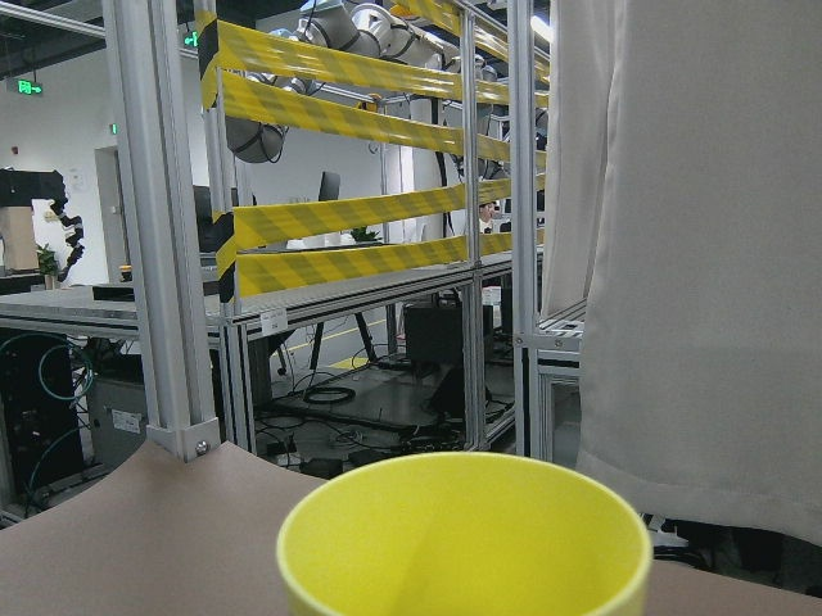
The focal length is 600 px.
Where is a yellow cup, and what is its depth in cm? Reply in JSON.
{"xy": [461, 539], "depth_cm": 14.8}
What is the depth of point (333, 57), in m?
1.511
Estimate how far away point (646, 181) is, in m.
0.782
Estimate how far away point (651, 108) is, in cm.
76.7
